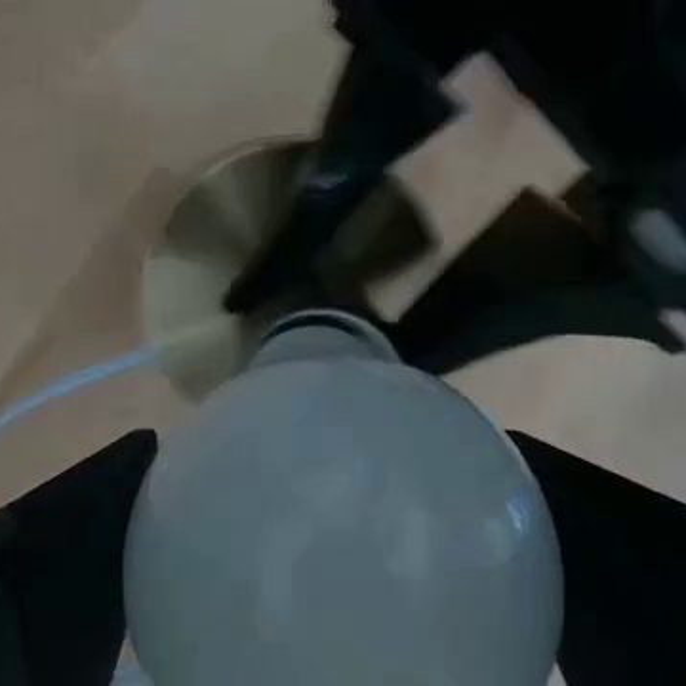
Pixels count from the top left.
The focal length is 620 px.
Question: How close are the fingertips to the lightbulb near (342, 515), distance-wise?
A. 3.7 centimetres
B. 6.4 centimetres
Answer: A

